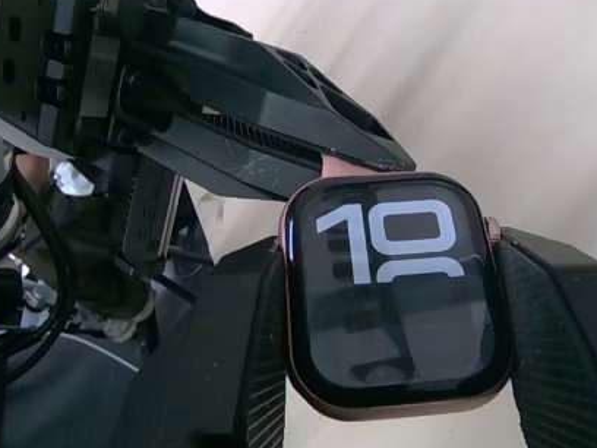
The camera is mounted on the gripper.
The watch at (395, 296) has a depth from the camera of 4 inches.
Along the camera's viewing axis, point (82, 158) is 6 inches out.
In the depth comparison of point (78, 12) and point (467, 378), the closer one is point (467, 378).
